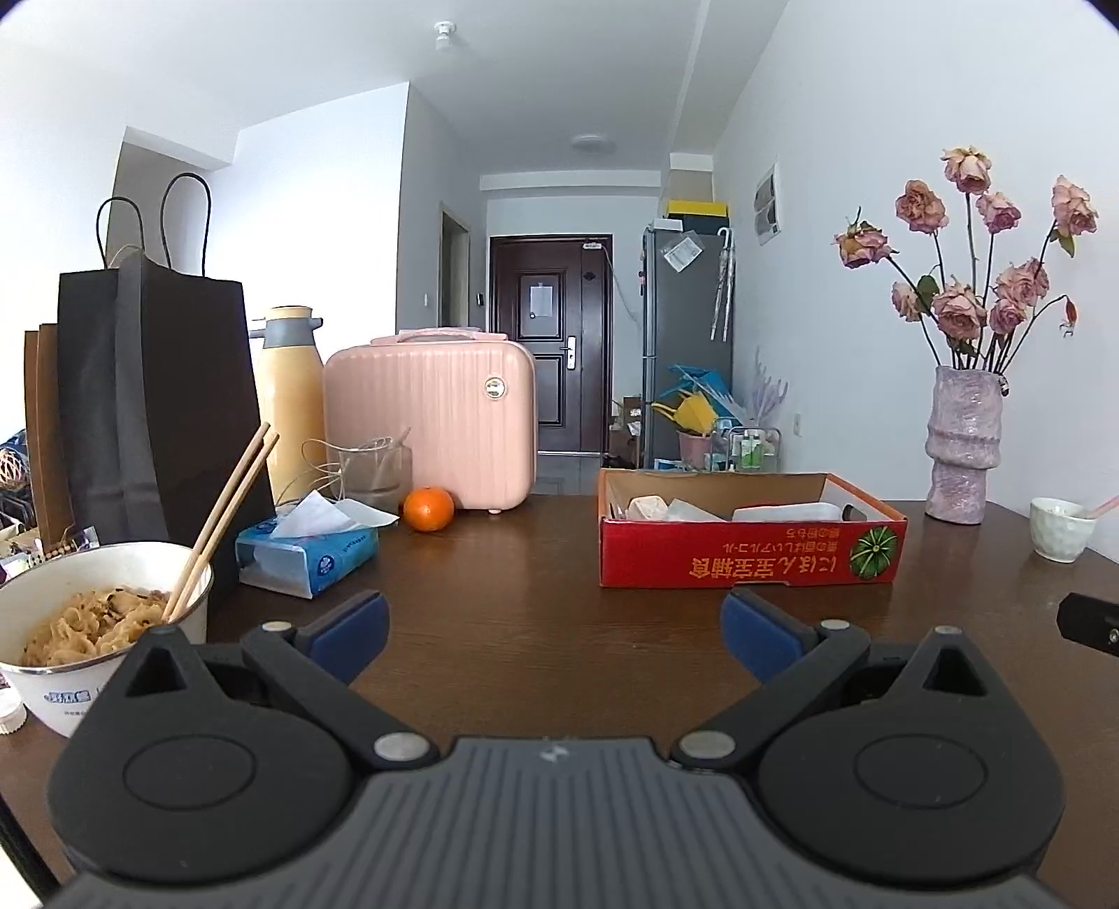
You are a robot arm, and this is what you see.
Prompt: Please work out how wide the orange is.
Response: 6.8 centimetres

Prompt: Can you estimate how far the orange at pixel (429, 509) is from the pink suitcase at pixel (464, 389)?
Response: 16.6 centimetres

